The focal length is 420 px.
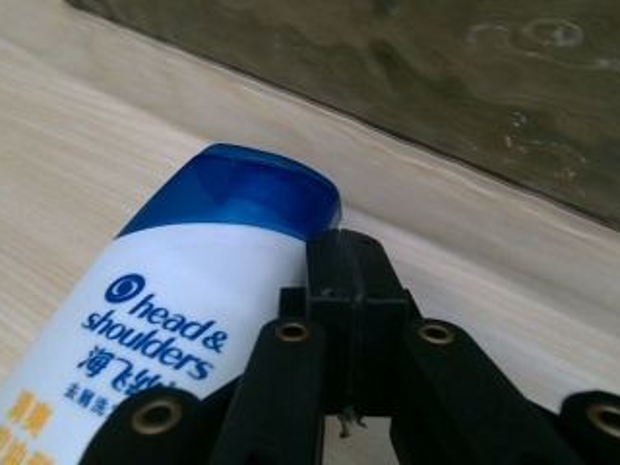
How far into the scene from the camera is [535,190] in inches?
5.42

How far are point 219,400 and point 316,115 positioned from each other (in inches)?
4.63

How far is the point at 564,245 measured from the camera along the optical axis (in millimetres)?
132

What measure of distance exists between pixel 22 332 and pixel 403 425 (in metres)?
0.116

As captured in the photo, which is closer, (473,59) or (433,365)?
(433,365)

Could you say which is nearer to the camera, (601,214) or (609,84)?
(609,84)

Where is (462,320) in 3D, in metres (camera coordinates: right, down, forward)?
(0.044, 0.025, 0.123)

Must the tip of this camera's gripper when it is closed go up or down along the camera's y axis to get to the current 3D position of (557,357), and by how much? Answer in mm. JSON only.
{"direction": "down", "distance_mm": 28}

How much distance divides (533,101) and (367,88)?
0.164ft

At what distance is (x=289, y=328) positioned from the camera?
2.83 inches

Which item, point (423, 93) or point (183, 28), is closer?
point (423, 93)

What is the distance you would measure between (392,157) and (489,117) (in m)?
0.035

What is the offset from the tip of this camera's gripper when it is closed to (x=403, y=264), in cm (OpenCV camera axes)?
(2.3, 0.3, 1.8)

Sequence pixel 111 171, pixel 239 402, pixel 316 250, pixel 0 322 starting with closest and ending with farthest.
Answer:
pixel 239 402
pixel 316 250
pixel 0 322
pixel 111 171

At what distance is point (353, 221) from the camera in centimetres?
13.8

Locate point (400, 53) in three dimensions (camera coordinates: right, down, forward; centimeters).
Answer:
(2.6, -5.1, 12.1)

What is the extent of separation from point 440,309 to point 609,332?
47mm

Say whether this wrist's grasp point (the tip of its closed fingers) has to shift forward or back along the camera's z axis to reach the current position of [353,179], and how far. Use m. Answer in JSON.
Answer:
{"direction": "forward", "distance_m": 0.032}

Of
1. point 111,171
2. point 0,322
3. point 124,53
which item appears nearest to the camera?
point 0,322

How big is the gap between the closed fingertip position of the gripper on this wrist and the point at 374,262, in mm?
27

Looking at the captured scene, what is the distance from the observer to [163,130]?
15.6 centimetres

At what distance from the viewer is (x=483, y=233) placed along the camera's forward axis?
0.135m

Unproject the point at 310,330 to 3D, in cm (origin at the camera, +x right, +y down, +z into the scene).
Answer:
(0.0, 1.6, 7.1)

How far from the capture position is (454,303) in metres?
0.125

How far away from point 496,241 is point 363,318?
0.077 meters

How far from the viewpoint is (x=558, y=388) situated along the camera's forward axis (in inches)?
4.50

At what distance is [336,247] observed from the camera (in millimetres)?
93
